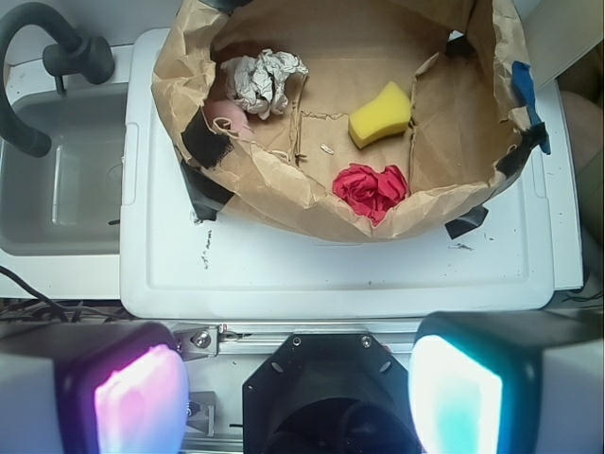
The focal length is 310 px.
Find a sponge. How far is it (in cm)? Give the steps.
Position in the image: (381, 114)
Edges: (354, 142), (408, 97)
Span in the image = sqrt((408 - 354)**2 + (142 - 97)**2) = 70 px
True span ~ 5.9 cm
Depth = focal length * true span / span in the image = 310 * 5.9 / 70 = 26.1 cm
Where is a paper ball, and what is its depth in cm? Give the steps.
Position in the image: (264, 79)
Edges: (227, 95), (307, 72)
Span in the image = sqrt((307 - 227)**2 + (95 - 72)**2) = 83 px
True span ~ 7.3 cm
Depth = focal length * true span / span in the image = 310 * 7.3 / 83 = 27.3 cm
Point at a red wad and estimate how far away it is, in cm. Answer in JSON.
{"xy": [371, 190], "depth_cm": 25.4}
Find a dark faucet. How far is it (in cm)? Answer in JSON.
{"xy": [47, 57], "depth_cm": 28.7}
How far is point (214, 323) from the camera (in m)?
0.28
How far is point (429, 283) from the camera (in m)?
0.28
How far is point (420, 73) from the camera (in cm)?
27.5
